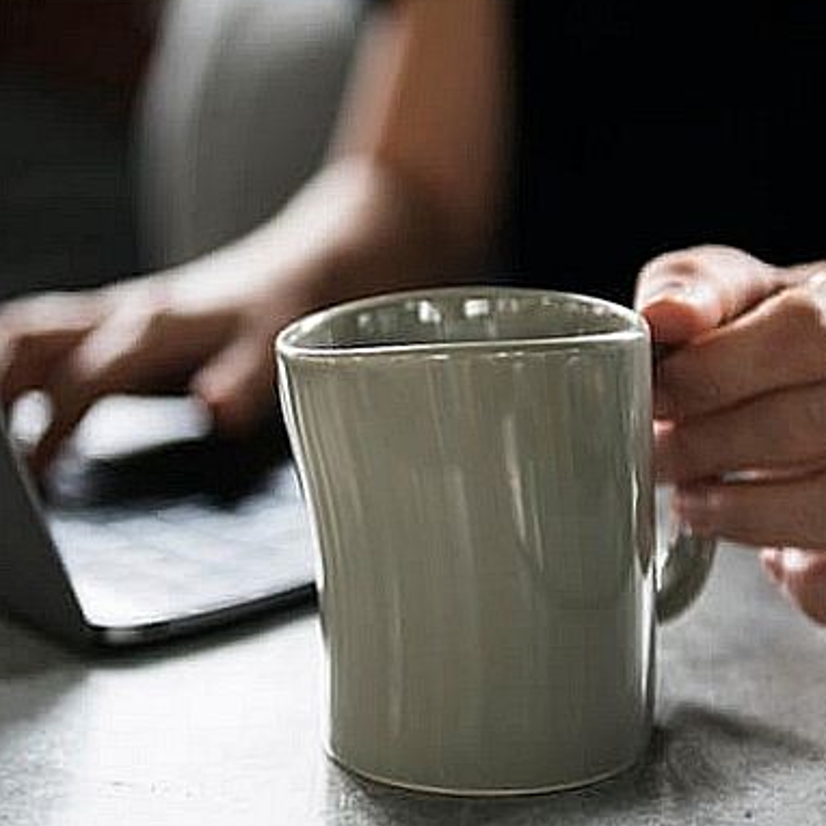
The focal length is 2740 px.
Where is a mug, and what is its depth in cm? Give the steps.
Position in the image: (485, 535)
Endpoints: (450, 292), (520, 790)
Size in pixels = √((520 − 450)² + (790 − 292)²) = 503 px
Physical size ≈ 11.7 cm
Depth = focal length × physical size ÷ size in pixels = 2740 × 11.7 ÷ 503 = 63.7 cm
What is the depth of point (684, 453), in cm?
74.0
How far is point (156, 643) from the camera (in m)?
0.747
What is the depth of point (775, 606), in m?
0.787
